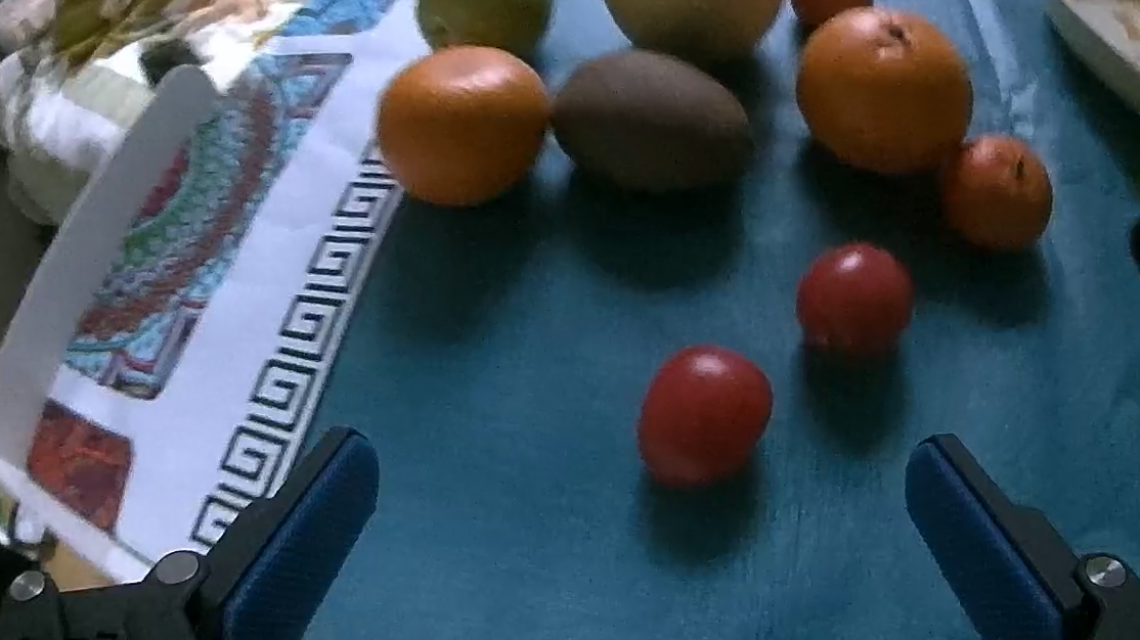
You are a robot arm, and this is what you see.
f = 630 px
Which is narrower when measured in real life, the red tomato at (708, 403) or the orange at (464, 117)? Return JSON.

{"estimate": "red tomato"}

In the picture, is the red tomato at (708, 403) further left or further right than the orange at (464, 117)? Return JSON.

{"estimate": "right"}

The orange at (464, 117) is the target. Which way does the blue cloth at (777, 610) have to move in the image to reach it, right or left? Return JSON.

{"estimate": "left"}

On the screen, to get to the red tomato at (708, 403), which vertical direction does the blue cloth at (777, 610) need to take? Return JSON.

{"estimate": "up"}

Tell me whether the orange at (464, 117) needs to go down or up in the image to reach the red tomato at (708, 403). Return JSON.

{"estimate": "down"}

